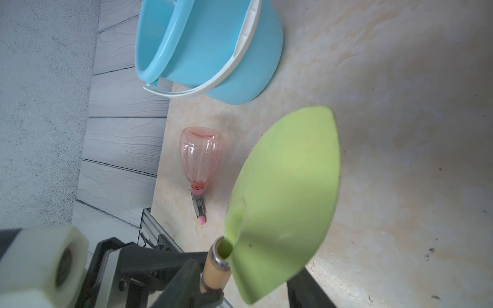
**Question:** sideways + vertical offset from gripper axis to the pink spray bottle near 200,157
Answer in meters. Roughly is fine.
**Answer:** 0.08 left, 0.05 down

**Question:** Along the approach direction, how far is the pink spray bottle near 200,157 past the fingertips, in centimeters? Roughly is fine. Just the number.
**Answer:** 23

